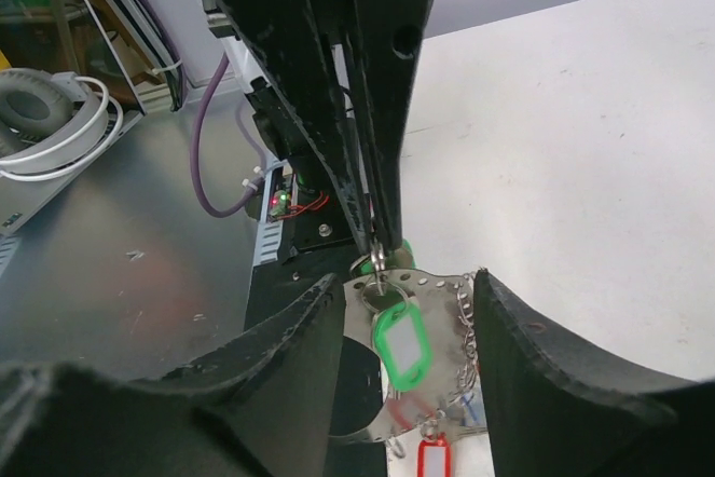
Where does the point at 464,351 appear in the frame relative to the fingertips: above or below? In the frame, the point at 464,351 is below the fingertips.
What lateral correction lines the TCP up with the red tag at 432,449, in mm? It's 15 millimetres to the right.
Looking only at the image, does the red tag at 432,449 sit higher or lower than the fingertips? In the image, the red tag at 432,449 appears lower than the fingertips.
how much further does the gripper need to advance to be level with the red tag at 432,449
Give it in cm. I'd say 0.5 centimetres.
